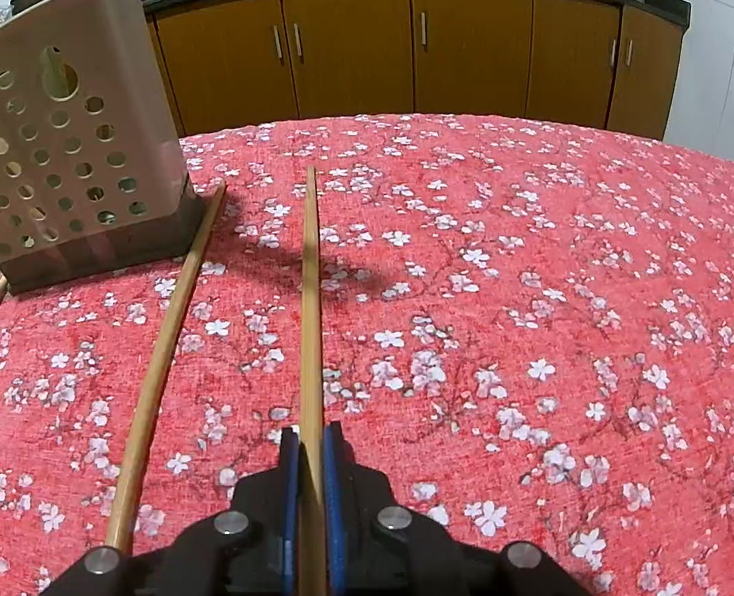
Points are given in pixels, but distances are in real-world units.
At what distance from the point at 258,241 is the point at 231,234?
0.058 ft

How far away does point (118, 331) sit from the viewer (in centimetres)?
16.0

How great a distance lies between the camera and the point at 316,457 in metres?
0.12

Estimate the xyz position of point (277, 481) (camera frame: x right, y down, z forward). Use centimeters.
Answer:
(-2.0, 4.1, 8.6)

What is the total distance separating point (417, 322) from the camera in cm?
16.2

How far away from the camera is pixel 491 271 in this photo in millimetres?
183

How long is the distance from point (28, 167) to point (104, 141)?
0.04 m

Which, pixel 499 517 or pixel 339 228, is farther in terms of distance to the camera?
pixel 339 228

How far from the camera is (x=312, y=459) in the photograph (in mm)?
119

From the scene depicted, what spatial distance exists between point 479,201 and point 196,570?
0.22 m

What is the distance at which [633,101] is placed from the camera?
129.2 cm

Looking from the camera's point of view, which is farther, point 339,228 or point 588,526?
point 339,228

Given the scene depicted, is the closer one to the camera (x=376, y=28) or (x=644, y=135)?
(x=376, y=28)

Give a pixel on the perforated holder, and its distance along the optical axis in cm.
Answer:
(40, 153), 13.8 cm

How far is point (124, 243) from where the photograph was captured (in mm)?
186

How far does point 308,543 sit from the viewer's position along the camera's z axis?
10.2 cm

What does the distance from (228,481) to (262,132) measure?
262 millimetres

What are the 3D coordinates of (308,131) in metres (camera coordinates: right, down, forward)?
(-0.040, -0.125, 0.295)

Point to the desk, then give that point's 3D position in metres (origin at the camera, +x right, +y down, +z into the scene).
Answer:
(586,303), at (0.098, 0.000, 0.169)
